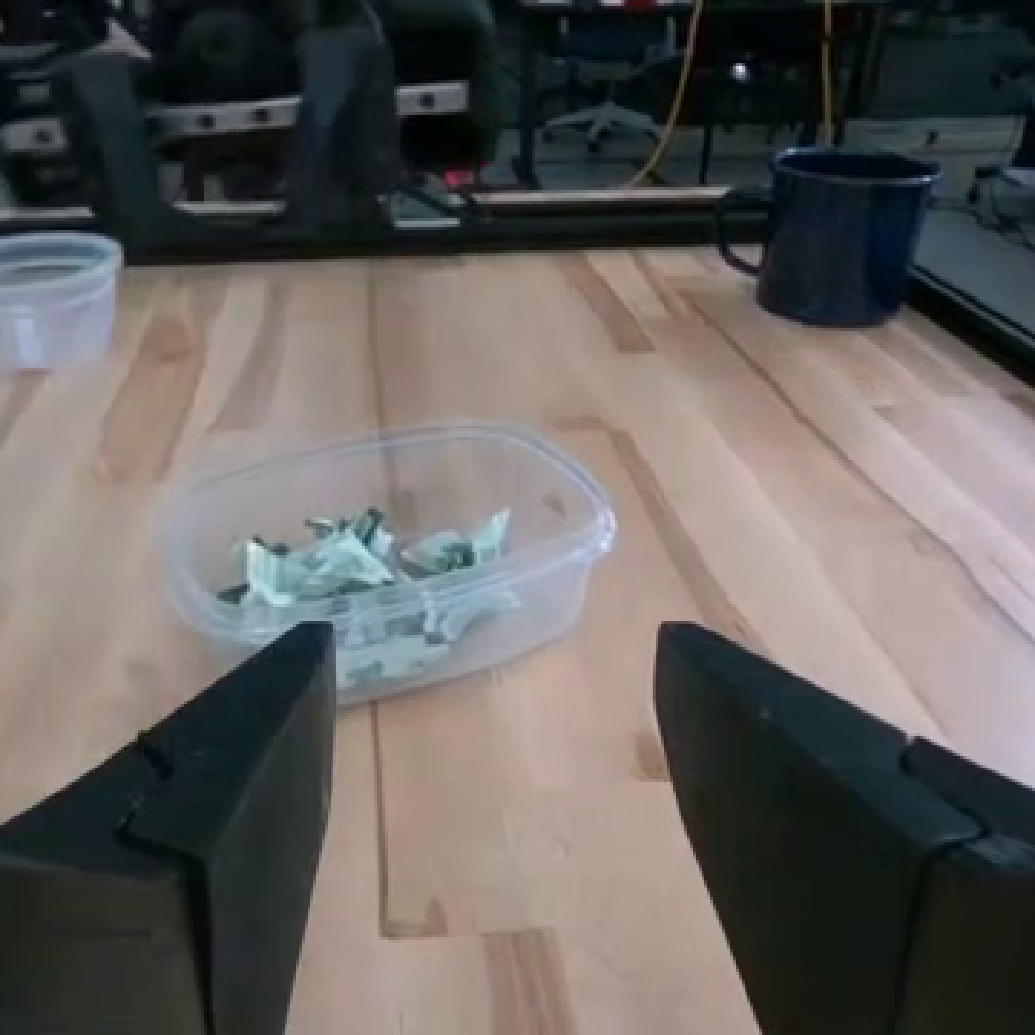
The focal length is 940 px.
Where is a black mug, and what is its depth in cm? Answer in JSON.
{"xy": [846, 214], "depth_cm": 54.7}
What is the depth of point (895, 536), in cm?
37.8
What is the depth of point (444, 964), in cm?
22.6
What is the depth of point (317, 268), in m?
0.675
